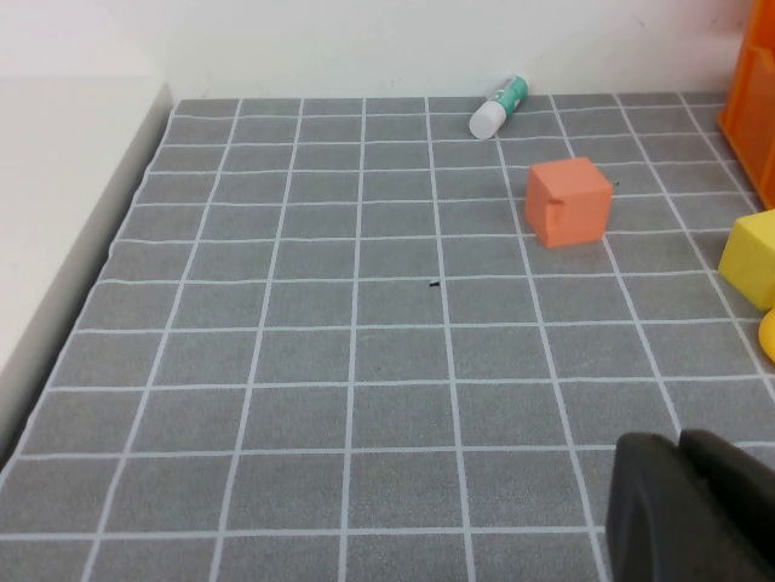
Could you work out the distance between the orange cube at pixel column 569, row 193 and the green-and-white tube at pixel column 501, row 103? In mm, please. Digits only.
145
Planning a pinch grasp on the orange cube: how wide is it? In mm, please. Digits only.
52
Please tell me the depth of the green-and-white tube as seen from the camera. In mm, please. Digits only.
533
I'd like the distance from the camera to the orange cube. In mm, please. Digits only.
415
